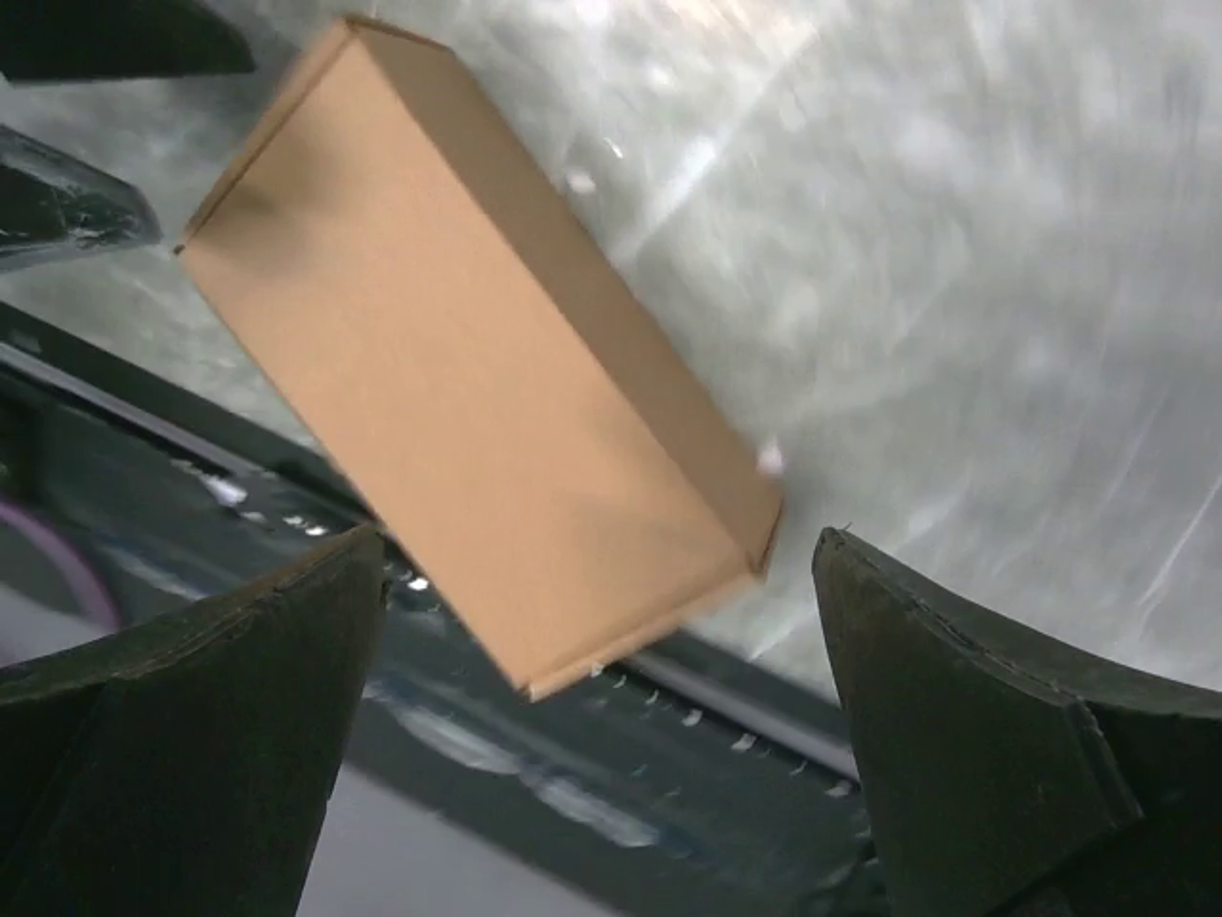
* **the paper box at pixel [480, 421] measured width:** 10 centimeters.
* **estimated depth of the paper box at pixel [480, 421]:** 21 centimeters.
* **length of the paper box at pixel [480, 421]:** 18 centimeters.
